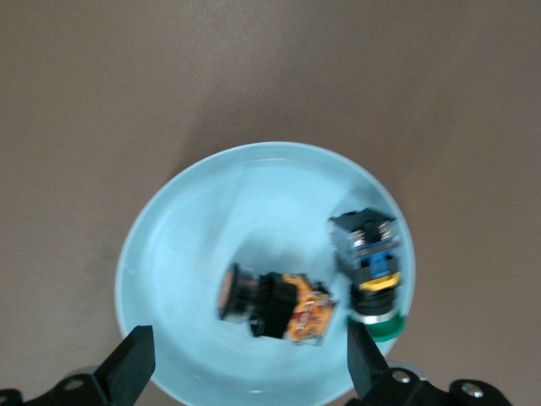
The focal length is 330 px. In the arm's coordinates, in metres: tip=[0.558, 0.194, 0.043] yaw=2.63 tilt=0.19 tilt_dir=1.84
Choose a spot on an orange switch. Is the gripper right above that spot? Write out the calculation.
Orange switch: pixel (275, 305)
Spot straight below the gripper: (249, 308)
Offset right in the picture ~ 0.015 m
Offset up in the picture ~ -0.001 m
Picture right, in the arm's axes = (cos(yaw), sin(yaw)) = (cos(2.63), sin(2.63)) = (-0.872, 0.490)
Picture up, in the arm's axes = (-sin(yaw), cos(yaw)) = (-0.490, -0.872)
Move = offset right * picture right + offset up * picture up = 0.015 * (-0.872, 0.490) + (-0.001) * (-0.490, -0.872) = (-0.013, 0.008) m
New position = tip + move = (0.558, 0.194) + (-0.013, 0.008) = (0.545, 0.202) m
Length of the move = sqrt((-0.013)**2 + 0.008**2) = 0.015 m
Lined up (within 0.02 m)? 0.015 < 0.02, so yes
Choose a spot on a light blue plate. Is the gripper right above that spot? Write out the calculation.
Light blue plate: pixel (170, 245)
Spot straight below the gripper: (249, 308)
Offset right in the picture ~ -0.046 m
Offset up in the picture ~ 0.030 m
Picture right, in the arm's axes = (cos(yaw), sin(yaw)) = (cos(2.63), sin(2.63)) = (-0.872, 0.490)
Picture up, in the arm's axes = (-sin(yaw), cos(yaw)) = (-0.490, -0.872)
Move = offset right * picture right + offset up * picture up = -0.046 * (-0.872, 0.490) + 0.030 * (-0.490, -0.872) = (0.025, -0.049) m
New position = tip + move = (0.558, 0.194) + (0.025, -0.049) = (0.583, 0.145) m
Length of the move = sqrt(0.025**2 + (-0.049)**2) = 0.055 m
Lined up (within 0.02 m)? 0.055 >= 0.02, so no
